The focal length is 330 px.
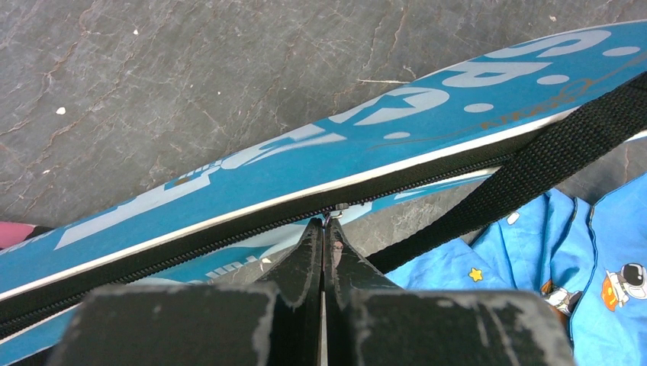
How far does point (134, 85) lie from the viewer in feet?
0.994

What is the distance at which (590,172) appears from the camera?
0.372m

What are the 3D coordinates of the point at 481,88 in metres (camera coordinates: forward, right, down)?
(0.239, 0.111, -0.070)

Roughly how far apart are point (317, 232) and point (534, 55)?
0.276 m

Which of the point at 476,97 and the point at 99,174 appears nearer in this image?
the point at 476,97

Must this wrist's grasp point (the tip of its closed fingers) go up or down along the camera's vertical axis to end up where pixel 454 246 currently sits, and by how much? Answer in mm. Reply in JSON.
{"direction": "down", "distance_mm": 42}

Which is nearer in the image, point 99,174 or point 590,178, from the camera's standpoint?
point 99,174

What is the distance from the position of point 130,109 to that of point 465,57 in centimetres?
34.7

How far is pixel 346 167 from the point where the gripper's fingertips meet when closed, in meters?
0.030

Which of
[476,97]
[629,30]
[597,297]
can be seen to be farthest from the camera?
[597,297]

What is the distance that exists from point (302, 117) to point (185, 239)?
0.663ft

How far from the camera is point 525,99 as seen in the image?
0.202 metres

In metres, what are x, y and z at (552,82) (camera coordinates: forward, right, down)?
(0.218, 0.149, -0.068)

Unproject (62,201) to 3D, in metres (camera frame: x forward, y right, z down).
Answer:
(0.279, -0.227, 0.015)

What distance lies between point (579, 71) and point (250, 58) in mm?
273

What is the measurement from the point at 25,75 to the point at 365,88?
0.310 metres

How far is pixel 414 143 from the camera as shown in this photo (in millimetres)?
167

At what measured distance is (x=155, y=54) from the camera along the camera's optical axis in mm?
310

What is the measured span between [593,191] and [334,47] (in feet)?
1.083

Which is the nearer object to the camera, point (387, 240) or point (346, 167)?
point (346, 167)

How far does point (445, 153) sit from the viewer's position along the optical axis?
14.1 centimetres

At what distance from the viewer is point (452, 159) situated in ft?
0.462

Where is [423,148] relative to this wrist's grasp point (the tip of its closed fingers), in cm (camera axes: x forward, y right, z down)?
(0.4, 4.6, -3.5)

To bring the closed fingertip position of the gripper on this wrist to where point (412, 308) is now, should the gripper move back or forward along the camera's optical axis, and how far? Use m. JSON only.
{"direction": "back", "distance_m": 0.117}

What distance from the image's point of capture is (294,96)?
32.7cm

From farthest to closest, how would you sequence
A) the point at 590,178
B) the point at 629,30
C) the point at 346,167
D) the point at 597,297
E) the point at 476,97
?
the point at 590,178, the point at 597,297, the point at 629,30, the point at 476,97, the point at 346,167

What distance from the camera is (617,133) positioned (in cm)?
12.1
